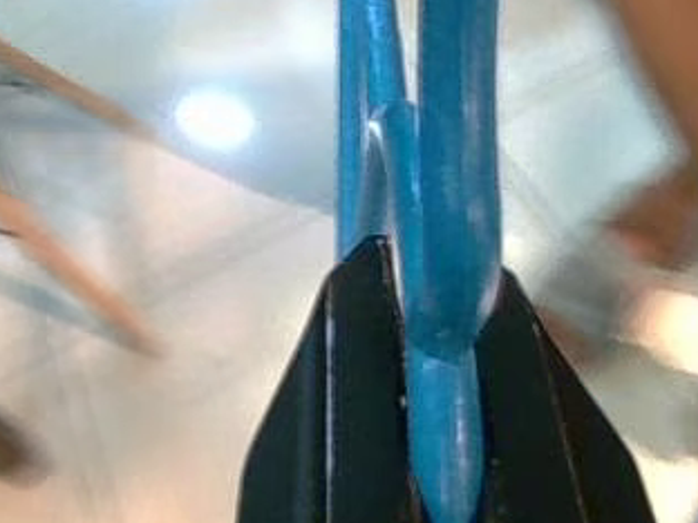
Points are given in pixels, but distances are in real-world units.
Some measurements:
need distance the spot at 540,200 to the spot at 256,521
roughly 939 millimetres

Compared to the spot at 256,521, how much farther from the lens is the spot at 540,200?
roughly 911 millimetres

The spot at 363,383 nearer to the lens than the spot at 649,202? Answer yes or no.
yes

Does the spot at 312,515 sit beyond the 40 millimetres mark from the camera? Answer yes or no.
yes

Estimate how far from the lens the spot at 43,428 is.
roughly 978 millimetres

